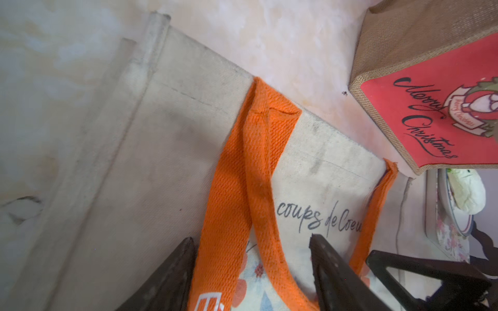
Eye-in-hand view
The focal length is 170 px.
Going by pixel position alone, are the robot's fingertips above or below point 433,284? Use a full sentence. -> The robot's fingertips appear above point 433,284 in the picture.
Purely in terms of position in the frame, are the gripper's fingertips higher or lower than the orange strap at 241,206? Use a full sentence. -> In the frame, the gripper's fingertips appear lower than the orange strap at 241,206.
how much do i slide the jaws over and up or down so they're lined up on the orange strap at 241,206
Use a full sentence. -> The lateral and vertical move bringing the gripper in line with the orange strap at 241,206 is 6 mm to the left and 7 mm up.
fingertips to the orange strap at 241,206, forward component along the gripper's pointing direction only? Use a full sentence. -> Looking down the gripper's axis, the fingertips are behind the orange strap at 241,206 by 21 mm.
